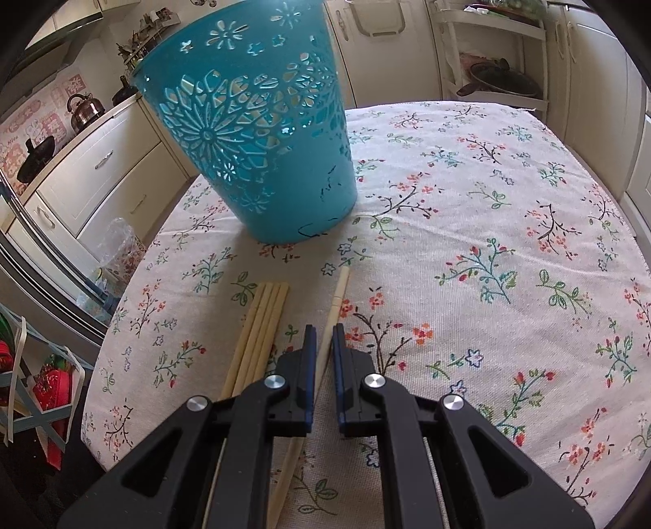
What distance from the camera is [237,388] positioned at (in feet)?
0.402

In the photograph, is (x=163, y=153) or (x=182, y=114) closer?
(x=182, y=114)

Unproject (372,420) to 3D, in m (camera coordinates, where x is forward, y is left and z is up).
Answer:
(0.066, -0.014, -0.045)

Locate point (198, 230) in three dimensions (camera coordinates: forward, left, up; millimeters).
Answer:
(234, 132, 43)

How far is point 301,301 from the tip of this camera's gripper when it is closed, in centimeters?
3.3

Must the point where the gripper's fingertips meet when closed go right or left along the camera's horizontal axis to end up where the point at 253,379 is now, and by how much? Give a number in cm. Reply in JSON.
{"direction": "left", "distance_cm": 4.1}

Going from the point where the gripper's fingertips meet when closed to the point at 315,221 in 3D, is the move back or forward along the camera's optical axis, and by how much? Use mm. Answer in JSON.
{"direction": "forward", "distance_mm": 43}

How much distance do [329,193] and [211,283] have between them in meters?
0.113

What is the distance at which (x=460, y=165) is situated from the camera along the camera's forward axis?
187 mm

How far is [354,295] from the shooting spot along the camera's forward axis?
14.3cm

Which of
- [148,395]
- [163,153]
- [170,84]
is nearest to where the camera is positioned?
[170,84]

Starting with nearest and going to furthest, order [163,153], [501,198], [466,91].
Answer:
1. [501,198]
2. [466,91]
3. [163,153]

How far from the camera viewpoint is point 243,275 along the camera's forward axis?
6.98 inches

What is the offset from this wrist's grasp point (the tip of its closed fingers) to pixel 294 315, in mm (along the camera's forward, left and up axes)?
(16, 19, 11)

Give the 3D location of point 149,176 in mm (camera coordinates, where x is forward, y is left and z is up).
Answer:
(1076, 987, 538)

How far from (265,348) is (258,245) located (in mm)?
90

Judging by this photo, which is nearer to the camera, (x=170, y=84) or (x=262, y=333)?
(x=170, y=84)

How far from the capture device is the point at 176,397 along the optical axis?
12.8 centimetres

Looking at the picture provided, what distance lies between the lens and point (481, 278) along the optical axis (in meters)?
0.124

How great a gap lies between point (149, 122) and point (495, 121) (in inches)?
63.13

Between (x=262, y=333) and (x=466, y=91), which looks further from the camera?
(x=466, y=91)

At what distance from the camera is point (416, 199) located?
176 millimetres

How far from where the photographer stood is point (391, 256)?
15.1 centimetres

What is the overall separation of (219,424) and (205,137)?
130 mm

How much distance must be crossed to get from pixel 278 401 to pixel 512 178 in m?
0.232

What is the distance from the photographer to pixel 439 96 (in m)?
0.754

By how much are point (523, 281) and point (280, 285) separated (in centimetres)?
15.2
